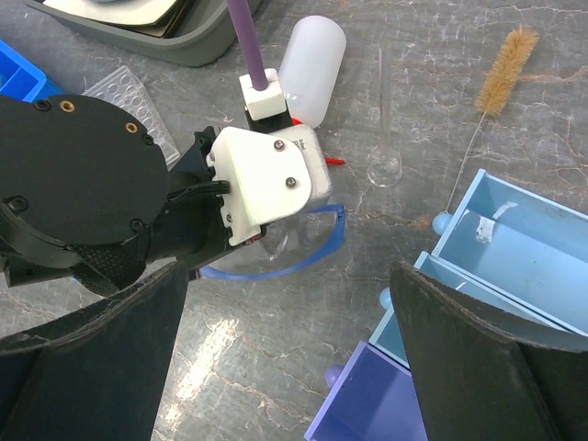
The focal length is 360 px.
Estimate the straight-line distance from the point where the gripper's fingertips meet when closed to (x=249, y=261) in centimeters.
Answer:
21.5

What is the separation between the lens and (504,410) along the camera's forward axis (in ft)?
0.233

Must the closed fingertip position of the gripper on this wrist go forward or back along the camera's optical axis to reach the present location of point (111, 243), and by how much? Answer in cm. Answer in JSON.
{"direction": "back", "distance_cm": 2.5}

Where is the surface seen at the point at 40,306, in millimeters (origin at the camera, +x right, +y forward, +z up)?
(-285, 403, -96)

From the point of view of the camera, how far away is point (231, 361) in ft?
1.101

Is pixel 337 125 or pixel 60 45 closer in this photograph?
pixel 337 125

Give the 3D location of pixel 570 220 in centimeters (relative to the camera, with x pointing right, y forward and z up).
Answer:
(19.2, 24.5, 0.1)

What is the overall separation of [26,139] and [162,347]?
80mm

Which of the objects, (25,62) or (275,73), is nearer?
(275,73)

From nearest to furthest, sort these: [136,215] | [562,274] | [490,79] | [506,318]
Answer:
[506,318], [136,215], [562,274], [490,79]

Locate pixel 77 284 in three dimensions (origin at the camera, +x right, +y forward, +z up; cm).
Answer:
(-24.1, 40.0, -7.1)

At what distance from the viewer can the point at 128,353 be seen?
0.096 m

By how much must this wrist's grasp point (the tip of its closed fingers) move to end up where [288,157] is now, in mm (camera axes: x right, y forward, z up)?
(0, 25, 52)

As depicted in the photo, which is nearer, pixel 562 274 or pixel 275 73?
pixel 275 73

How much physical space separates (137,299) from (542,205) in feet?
0.871

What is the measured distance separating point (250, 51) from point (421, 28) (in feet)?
1.075

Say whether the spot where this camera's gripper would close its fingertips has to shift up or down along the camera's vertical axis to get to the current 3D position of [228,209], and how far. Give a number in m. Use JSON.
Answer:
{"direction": "up", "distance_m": 0.028}

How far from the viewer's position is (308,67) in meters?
0.347

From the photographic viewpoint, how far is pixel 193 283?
36.7 centimetres

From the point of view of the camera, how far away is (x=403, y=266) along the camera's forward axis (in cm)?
13.6

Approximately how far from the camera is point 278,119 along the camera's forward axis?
0.589 feet

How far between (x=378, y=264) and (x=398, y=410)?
121 mm

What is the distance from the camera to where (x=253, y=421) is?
31.6 cm

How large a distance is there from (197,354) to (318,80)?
0.290 metres

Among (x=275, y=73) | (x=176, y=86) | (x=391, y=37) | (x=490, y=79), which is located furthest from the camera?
(x=176, y=86)

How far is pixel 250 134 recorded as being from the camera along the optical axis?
0.574 ft

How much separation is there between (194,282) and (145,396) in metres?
0.266
